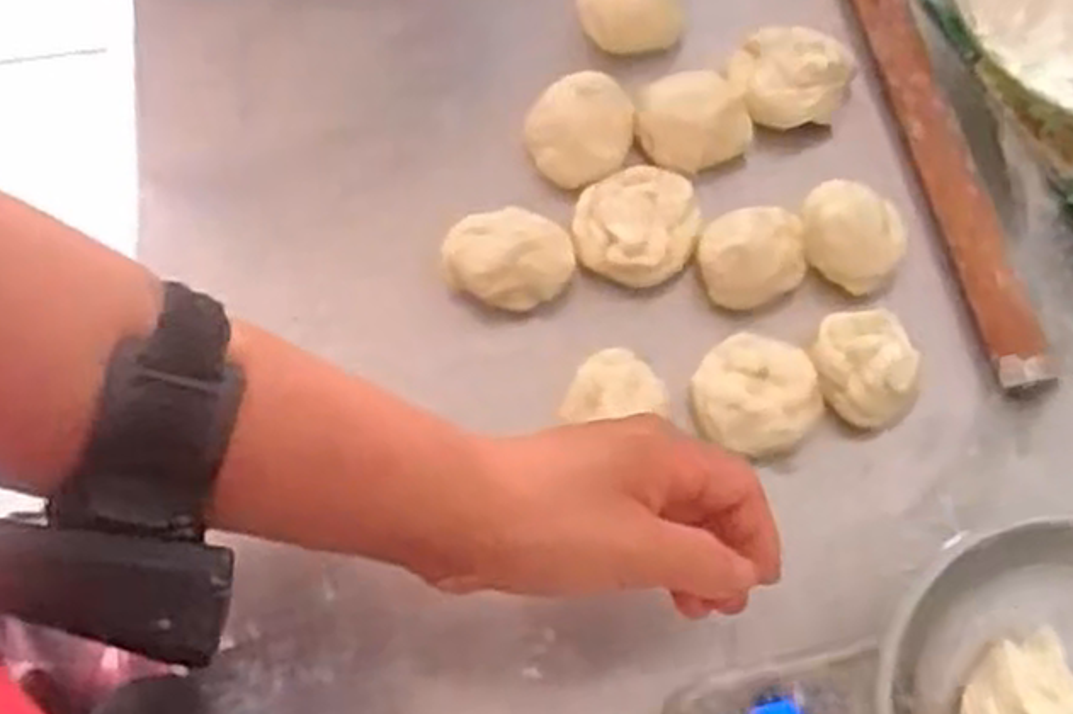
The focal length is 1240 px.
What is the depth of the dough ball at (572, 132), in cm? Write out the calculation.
Endpoints: (577, 71), (577, 194)
Actual span ≈ 6.0 cm
Span in the image = 194 - 71 = 123 px
Distance = focal length × actual span / span in the image = 1240 × 6.0 / 123 = 60.5 cm
